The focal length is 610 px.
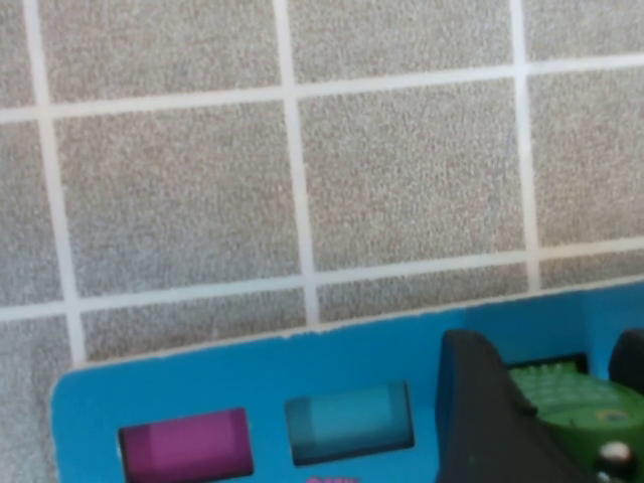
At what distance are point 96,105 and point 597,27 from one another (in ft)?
0.349

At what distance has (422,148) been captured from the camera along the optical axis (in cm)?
13.0

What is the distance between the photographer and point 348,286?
13.0cm

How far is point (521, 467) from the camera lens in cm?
6.7

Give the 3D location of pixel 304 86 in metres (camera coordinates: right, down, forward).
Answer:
(-0.004, -0.034, 0.128)

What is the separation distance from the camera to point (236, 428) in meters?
0.126

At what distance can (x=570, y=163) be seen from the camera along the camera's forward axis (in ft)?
0.433

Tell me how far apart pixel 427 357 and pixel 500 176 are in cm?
4.2

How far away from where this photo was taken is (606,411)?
102 mm

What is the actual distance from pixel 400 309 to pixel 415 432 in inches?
1.00

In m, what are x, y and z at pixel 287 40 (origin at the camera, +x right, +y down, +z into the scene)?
(-0.008, -0.043, 0.128)

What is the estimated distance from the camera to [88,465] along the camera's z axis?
12.3cm

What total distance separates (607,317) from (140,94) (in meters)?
0.107

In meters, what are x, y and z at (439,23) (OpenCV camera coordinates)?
(0.024, -0.047, 0.130)

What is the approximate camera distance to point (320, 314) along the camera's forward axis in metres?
0.130

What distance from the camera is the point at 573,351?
12.8 centimetres

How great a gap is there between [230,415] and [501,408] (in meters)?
0.062

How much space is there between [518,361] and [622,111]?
5.8cm
